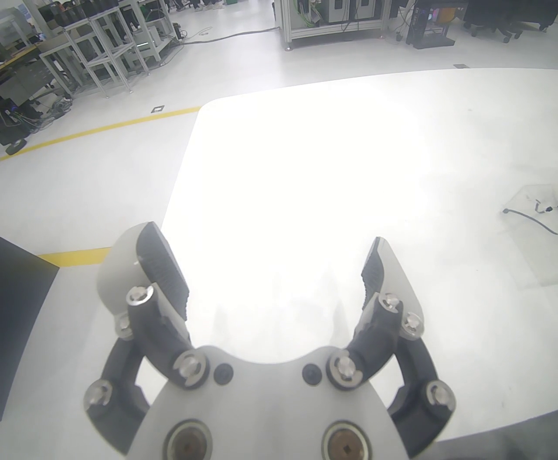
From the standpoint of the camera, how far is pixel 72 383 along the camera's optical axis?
2.702ft

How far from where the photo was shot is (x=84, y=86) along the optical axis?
293.4cm

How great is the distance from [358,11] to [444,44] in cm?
105.0

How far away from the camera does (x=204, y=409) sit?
0.175ft

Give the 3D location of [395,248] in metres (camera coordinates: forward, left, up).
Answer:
(0.227, -0.137, -0.021)

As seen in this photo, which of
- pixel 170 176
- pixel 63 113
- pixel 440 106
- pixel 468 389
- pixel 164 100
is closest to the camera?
pixel 468 389

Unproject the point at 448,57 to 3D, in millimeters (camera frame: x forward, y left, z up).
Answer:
(1947, -1838, 1786)

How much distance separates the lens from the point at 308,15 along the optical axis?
2292 millimetres

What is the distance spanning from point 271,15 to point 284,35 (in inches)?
86.40

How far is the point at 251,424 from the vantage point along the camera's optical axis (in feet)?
0.166

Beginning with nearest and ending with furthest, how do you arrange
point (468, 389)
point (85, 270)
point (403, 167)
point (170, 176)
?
point (468, 389) → point (403, 167) → point (85, 270) → point (170, 176)

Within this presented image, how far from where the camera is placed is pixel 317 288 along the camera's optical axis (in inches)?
8.51

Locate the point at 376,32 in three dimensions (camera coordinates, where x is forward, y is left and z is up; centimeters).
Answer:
(256.1, -140.1, 261.8)

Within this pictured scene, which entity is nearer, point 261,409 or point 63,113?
point 261,409

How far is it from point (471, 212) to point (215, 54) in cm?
373.5

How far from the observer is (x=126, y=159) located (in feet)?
5.442

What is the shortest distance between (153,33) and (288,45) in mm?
2074

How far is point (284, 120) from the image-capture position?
0.401 meters

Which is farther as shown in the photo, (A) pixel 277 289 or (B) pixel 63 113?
(B) pixel 63 113

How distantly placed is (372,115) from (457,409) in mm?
419

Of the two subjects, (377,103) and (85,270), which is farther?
(85,270)

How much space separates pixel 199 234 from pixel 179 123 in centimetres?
199.5

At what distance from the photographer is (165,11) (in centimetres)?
314.5
